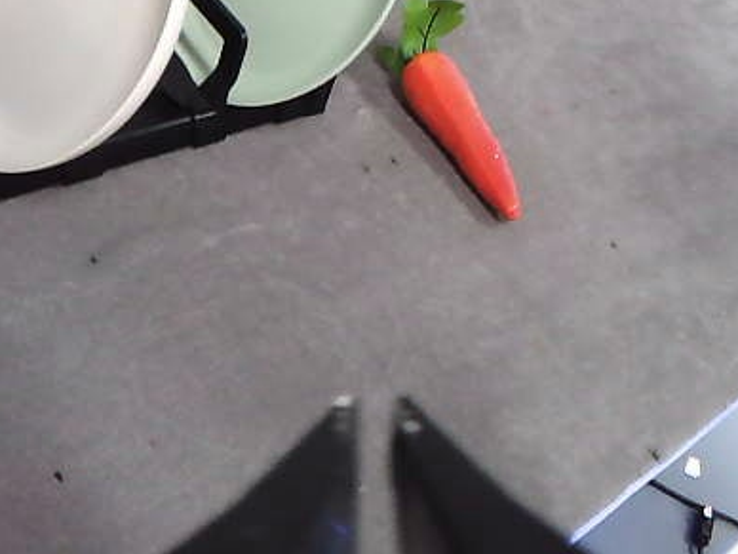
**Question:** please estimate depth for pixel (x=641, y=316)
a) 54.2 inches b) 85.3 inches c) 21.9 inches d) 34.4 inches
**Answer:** c) 21.9 inches

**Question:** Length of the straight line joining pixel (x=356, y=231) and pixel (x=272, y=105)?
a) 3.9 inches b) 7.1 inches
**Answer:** a) 3.9 inches

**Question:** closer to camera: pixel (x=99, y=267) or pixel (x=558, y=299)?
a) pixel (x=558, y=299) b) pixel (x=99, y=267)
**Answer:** b) pixel (x=99, y=267)

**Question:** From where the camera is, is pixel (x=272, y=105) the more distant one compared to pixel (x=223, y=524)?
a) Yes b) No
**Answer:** a) Yes

